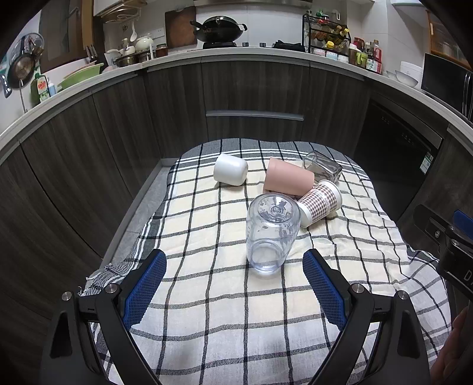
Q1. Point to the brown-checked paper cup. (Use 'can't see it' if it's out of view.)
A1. (321,203)

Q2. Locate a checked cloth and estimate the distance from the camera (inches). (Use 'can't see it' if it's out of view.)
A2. (225,302), 10 inches

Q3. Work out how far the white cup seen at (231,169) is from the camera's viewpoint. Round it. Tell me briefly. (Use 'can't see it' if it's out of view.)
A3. The camera sees the white cup seen at (231,169) at a depth of 15 inches.

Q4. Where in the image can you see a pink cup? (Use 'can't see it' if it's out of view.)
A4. (288,181)

